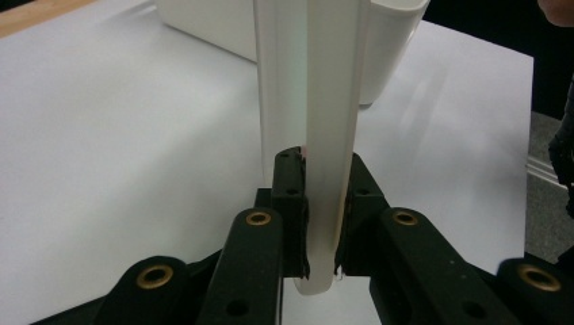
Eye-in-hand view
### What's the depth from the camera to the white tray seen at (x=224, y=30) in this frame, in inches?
Depth: 11.4 inches.

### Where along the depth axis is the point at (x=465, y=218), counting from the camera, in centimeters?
21.1 centimeters, roughly.

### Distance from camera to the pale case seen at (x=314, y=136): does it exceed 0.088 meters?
no

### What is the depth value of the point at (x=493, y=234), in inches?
The depth is 8.1 inches.

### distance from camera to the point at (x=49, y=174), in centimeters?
20.6 centimeters, roughly.

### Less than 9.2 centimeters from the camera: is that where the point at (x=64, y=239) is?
no

